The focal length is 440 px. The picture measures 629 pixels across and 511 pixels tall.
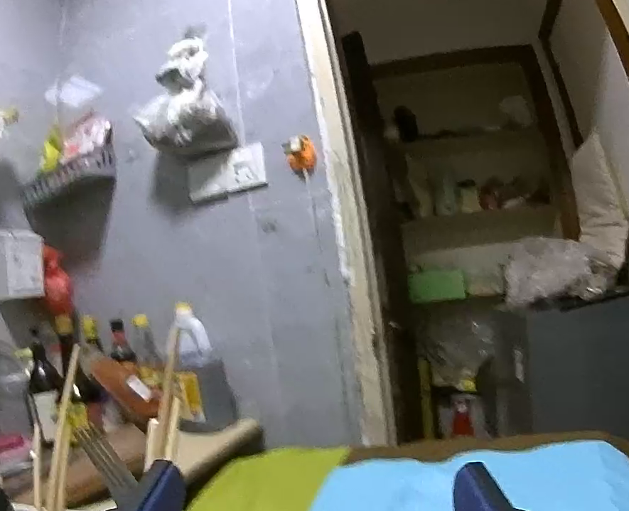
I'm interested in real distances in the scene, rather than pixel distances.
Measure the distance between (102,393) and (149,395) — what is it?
0.366ft

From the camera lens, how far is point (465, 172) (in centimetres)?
201.3

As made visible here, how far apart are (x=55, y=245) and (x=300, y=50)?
0.770 meters

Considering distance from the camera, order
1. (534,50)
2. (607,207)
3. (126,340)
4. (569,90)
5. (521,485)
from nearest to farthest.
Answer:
(521,485)
(126,340)
(607,207)
(569,90)
(534,50)

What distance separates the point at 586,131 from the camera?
1527 millimetres

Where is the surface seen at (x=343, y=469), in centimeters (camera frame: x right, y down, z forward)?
(3.6, 25.4, 47.9)

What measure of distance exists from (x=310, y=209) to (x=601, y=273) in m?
0.859

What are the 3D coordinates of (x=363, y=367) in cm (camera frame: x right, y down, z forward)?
(9.2, 20.7, 78.9)

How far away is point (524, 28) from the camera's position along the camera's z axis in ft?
5.804

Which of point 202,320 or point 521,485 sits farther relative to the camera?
point 202,320

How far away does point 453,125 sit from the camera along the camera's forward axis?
2034mm

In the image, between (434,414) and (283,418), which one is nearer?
(283,418)

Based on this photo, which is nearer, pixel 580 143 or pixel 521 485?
pixel 521 485

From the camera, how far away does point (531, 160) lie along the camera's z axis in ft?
6.262

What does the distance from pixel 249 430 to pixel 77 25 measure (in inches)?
50.41

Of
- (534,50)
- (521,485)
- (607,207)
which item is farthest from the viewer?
(534,50)

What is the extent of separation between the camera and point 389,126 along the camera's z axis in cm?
208.9

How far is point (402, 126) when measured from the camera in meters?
2.070

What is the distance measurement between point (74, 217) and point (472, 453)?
104.1 centimetres

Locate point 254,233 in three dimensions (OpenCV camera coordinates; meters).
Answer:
(-0.118, -0.045, 0.860)

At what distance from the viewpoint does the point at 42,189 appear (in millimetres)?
915

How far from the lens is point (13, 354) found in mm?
826

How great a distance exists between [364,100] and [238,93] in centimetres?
86.4
